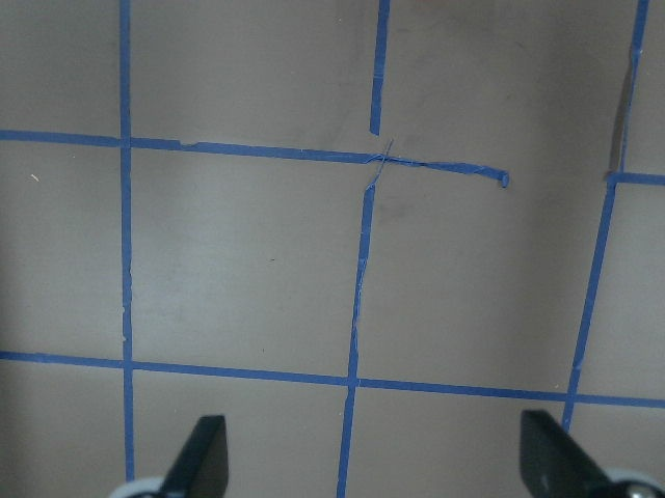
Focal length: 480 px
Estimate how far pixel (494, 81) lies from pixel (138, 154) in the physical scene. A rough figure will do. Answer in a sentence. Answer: Measured point to point, pixel (138, 154) and pixel (494, 81) are 351 millimeters apart.
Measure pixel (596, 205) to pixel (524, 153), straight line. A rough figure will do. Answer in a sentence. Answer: Measured in 3D, the distance from pixel (596, 205) to pixel (524, 153) is 92 millimeters.
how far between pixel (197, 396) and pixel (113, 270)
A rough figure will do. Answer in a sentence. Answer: distance from pixel (197, 396) to pixel (113, 270) is roughly 164 millimeters
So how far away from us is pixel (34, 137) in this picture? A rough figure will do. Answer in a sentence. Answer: Along the camera's viewing axis, pixel (34, 137) is 475 millimeters out.
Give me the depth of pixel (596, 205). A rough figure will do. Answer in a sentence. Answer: The depth at pixel (596, 205) is 478 millimeters.
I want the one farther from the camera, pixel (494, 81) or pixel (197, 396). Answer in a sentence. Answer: Of the two, pixel (494, 81) and pixel (197, 396), the farther is pixel (197, 396).
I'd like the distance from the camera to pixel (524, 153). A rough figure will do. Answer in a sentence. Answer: In this image, the depth of pixel (524, 153) is roughly 469 millimeters.
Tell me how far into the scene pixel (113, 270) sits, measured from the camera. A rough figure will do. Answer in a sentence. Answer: In camera coordinates, pixel (113, 270) has a depth of 503 millimeters.
